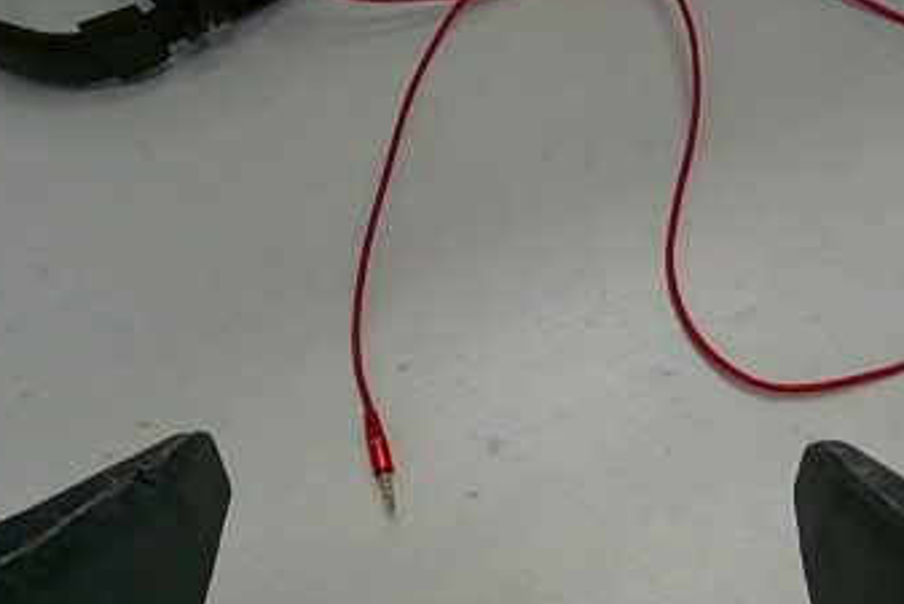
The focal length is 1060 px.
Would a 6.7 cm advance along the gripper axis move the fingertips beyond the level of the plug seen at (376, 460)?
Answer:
no
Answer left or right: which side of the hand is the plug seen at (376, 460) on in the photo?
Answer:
left
